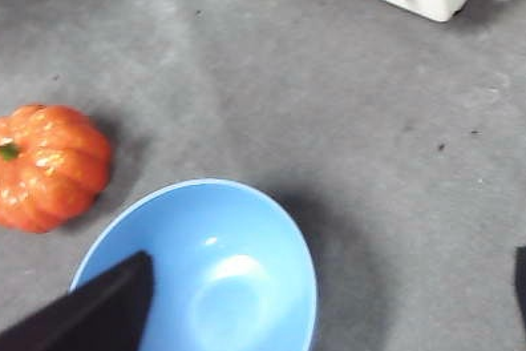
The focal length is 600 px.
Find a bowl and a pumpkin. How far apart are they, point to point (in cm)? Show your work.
Bowl: pixel (218, 307), depth ~ 34.5 cm
Pumpkin: pixel (37, 168), depth ~ 36.6 cm
Offset in the image plane ~ 13.8 cm
Depth offset = 36.6 - 34.5 = 2.1 cm
Straight-line distance = sqrt(offset in the image plane**2 + depth offset**2) = sqrt(13.8**2 + 2.1**2) = 14.0 cm
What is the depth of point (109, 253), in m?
0.330
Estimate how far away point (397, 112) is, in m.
0.374
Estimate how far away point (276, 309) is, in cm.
33.4
